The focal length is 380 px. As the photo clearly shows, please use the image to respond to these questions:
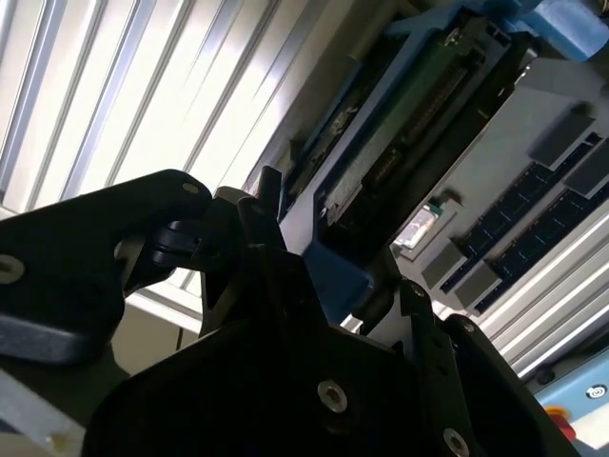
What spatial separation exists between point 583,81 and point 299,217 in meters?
0.214

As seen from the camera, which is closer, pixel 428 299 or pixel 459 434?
pixel 459 434

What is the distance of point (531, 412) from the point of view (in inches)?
3.31

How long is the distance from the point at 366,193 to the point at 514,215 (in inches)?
7.51

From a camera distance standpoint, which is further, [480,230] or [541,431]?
[480,230]

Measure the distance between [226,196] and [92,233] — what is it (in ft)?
0.169

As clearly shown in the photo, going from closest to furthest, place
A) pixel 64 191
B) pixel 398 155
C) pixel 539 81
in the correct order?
1. pixel 398 155
2. pixel 539 81
3. pixel 64 191

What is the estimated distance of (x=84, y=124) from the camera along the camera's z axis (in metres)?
0.235

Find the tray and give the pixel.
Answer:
(561, 190)

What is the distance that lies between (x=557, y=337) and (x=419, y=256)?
6.96 inches

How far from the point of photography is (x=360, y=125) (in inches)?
5.05

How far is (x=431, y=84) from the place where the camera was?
0.303ft

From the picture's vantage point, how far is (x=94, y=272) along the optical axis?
0.230 feet

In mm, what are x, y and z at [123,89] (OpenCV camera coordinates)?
(-109, -84, 226)

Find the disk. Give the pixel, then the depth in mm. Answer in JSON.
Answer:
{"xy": [409, 125], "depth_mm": 94}

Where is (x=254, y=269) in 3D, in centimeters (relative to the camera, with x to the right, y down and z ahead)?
(-1.2, 1.0, 9.0)

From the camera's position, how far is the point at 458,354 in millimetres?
103

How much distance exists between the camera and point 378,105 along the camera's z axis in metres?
0.123

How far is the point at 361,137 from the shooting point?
0.124 metres
